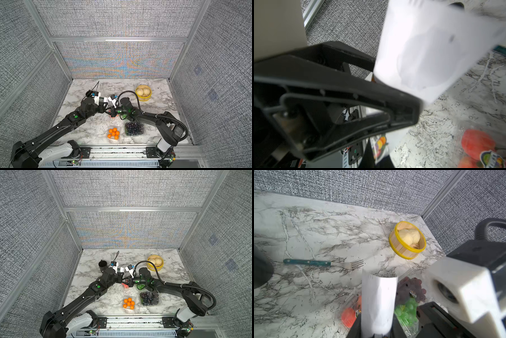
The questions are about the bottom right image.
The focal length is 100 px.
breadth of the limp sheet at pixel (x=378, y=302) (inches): 0.9
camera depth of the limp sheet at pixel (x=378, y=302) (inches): 2.6
